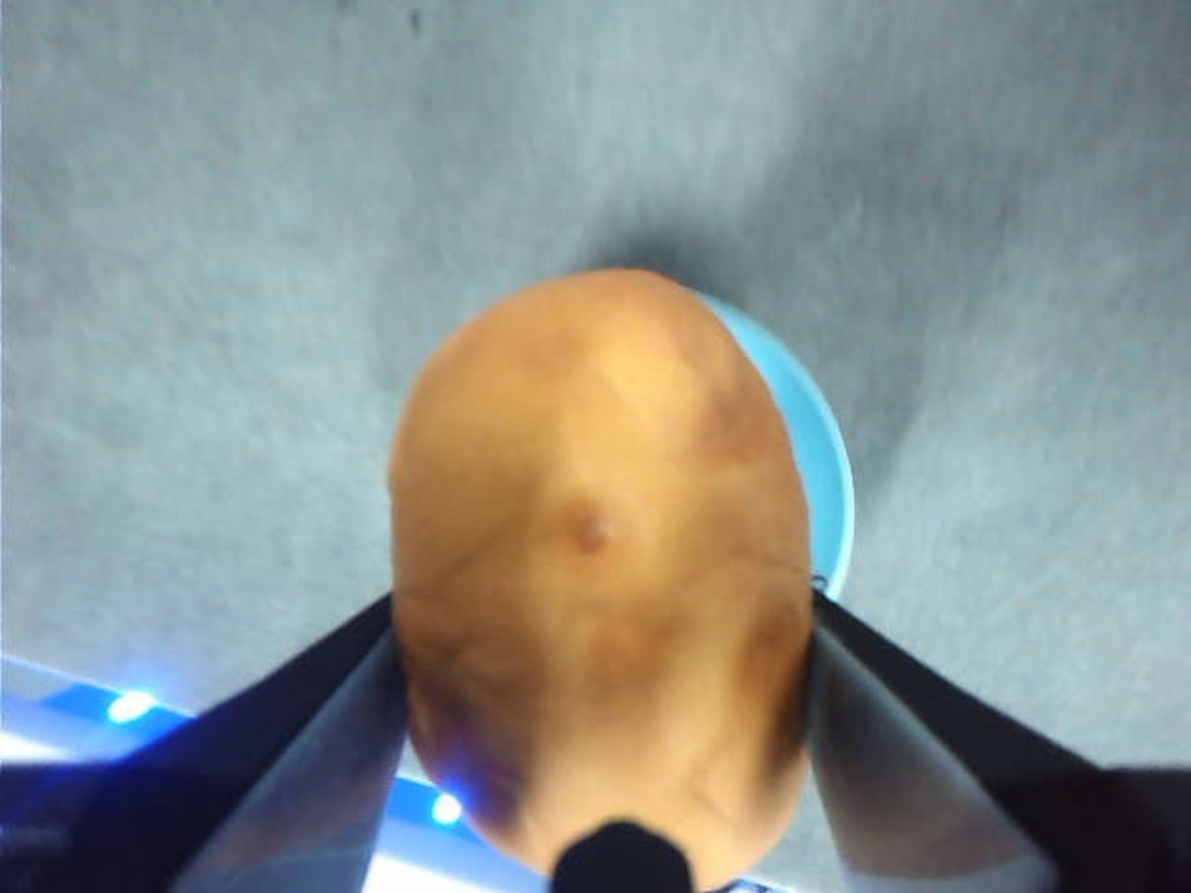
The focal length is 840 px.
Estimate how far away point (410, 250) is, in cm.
28.0
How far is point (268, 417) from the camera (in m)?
0.29
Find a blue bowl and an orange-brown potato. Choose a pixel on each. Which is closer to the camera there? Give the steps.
Blue bowl: pixel (821, 454), depth ≈ 22.2 cm
Orange-brown potato: pixel (602, 547), depth ≈ 9.2 cm
Depths: 9.2 < 22.2
Answer: orange-brown potato
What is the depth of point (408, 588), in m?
0.10
